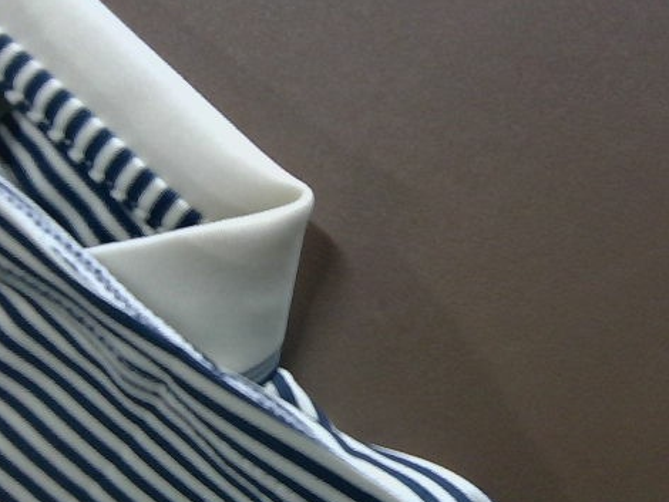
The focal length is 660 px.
**Question:** Let me know the depth of the spot at pixel (106, 411).
**Answer:** approx. 144 millimetres

**Question:** Along the viewing direction, how far away is the spot at pixel (612, 359)?
**Answer:** approx. 147 millimetres

**Question:** Range to the spot at pixel (76, 307)?
**Answer:** approx. 137 millimetres

**Question:** Work out how far the spot at pixel (545, 451) is from the camera's viewpoint.
**Answer:** approx. 146 millimetres

**Question:** How far from the camera would you say the spot at pixel (44, 49) is?
**Answer:** approx. 150 millimetres

